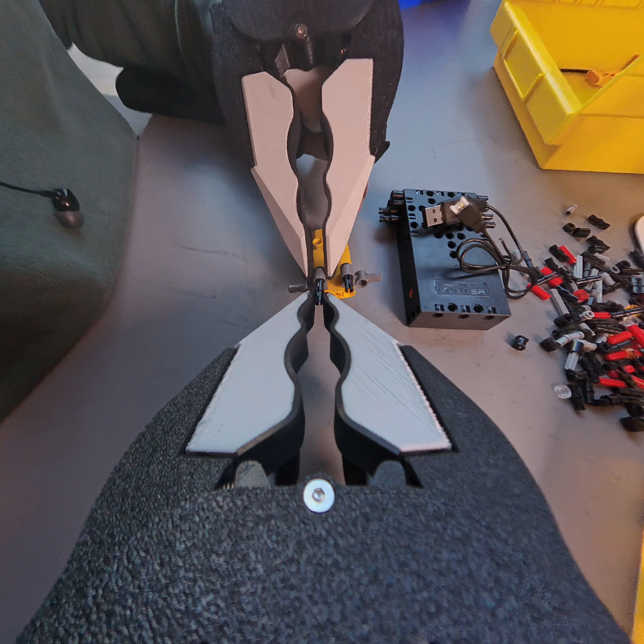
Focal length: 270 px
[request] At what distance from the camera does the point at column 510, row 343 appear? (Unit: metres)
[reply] 0.18 m
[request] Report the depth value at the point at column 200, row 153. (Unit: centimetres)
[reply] 24 cm
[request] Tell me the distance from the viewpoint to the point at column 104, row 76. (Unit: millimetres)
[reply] 286 mm
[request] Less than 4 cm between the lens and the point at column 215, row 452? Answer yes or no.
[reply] no
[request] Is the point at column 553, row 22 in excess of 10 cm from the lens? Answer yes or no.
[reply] yes
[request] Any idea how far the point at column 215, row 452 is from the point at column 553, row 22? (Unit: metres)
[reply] 0.51 m
